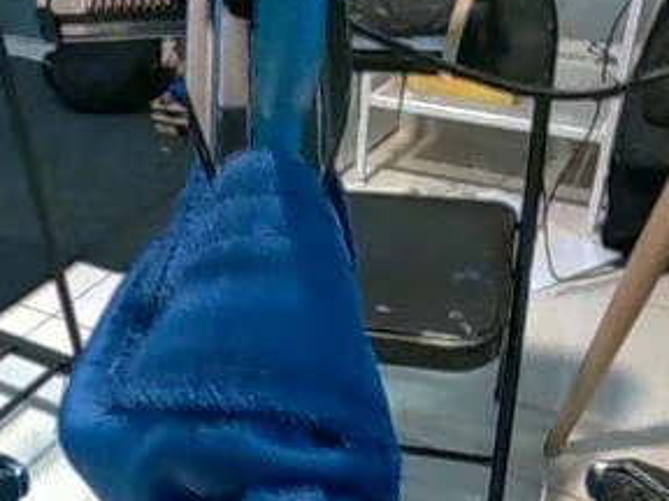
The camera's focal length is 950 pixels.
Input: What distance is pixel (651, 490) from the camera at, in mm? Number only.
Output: 100
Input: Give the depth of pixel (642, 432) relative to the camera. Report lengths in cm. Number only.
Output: 139.2
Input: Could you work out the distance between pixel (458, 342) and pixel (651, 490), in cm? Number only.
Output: 91.0
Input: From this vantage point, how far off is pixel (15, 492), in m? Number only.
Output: 0.101
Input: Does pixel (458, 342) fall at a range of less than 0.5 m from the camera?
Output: no
